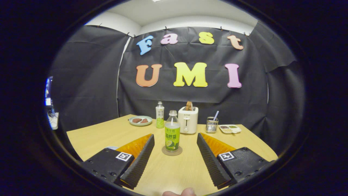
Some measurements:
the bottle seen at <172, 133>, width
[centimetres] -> 5.4 centimetres.
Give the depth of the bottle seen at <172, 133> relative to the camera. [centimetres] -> 29.3 centimetres.
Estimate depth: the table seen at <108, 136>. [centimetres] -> 32.6 centimetres.
